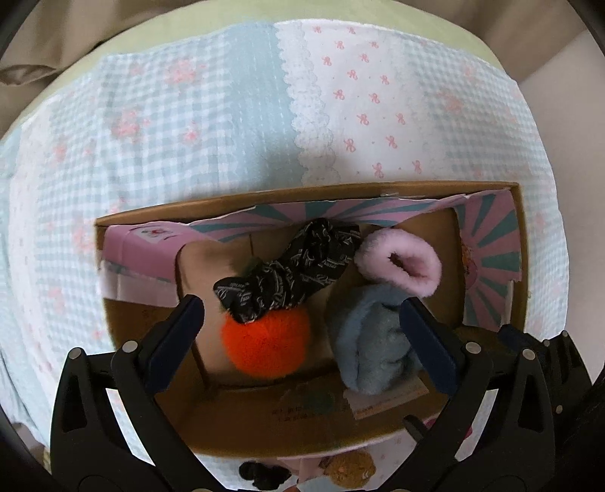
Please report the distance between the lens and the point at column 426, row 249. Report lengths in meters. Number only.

0.170

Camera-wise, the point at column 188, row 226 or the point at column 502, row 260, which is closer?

point at column 188, row 226

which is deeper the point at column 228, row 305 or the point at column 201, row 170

point at column 201, row 170

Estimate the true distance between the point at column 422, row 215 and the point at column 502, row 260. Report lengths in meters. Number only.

0.098

